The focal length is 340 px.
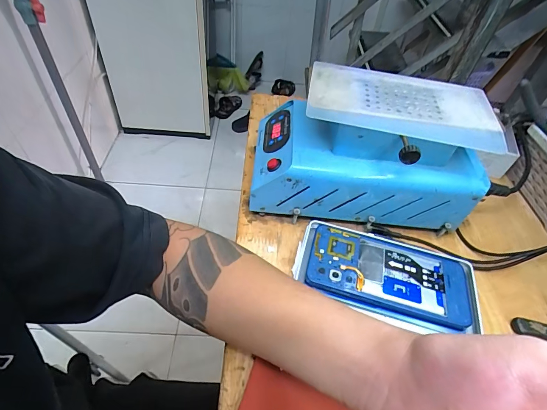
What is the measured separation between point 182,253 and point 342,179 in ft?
0.559

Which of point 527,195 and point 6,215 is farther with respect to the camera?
point 527,195

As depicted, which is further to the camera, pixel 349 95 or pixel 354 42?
pixel 354 42

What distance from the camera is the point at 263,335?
0.229 meters

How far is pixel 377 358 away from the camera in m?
0.188

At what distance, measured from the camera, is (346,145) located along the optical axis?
33.8cm

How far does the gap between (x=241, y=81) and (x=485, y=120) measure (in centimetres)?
181.1

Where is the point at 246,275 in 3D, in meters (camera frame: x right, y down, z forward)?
(-0.021, 0.055, 0.262)

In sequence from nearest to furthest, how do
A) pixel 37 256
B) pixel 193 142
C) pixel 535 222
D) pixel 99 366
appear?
1. pixel 37 256
2. pixel 535 222
3. pixel 99 366
4. pixel 193 142

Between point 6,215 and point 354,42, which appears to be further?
point 354,42

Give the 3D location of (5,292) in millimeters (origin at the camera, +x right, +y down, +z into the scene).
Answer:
(-170, 56, 214)

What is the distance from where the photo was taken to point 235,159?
1556 mm

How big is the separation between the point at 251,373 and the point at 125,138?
1.644 m

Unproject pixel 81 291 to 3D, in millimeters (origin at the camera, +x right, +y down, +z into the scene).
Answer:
(-141, 64, 248)

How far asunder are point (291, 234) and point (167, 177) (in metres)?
1.289

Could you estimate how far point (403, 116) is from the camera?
312 millimetres

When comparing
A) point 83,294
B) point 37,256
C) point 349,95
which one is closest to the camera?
point 37,256

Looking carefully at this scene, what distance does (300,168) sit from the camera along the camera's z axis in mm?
337

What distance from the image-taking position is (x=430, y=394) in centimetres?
16.2

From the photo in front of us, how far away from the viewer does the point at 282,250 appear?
0.365 m

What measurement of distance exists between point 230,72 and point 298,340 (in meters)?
2.031

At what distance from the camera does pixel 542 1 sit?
0.993 meters

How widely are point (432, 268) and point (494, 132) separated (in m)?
0.146
